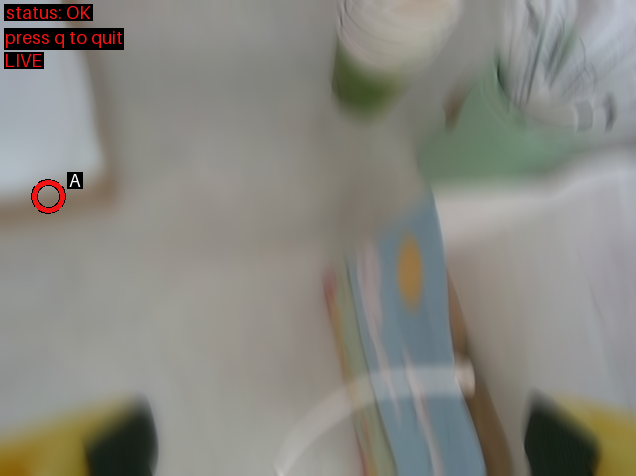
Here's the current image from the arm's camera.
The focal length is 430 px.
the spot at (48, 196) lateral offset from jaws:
left: 9.2 inches
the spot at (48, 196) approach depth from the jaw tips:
10.4 inches
